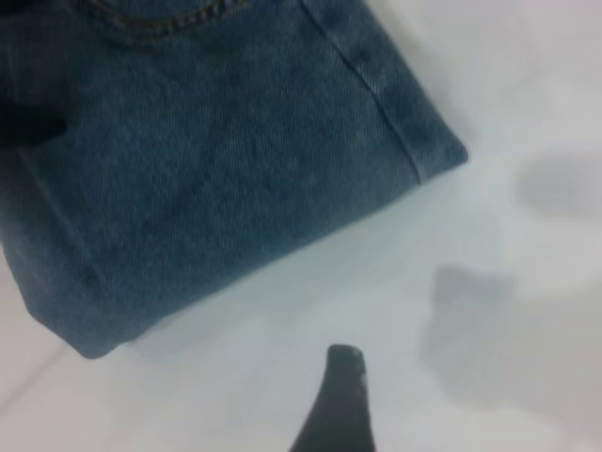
[INFO] the spot at (527, 81) distance from lens: 26 centimetres
[INFO] the spot at (567, 225) observed depth: 25 centimetres
[INFO] the spot at (436, 190) depth from viewpoint: 27 centimetres
[INFO] distance from camera to the spot at (499, 320): 26 centimetres
[INFO] the spot at (65, 95) distance to camera: 29 centimetres
[INFO] depth reading for the spot at (523, 280): 26 centimetres
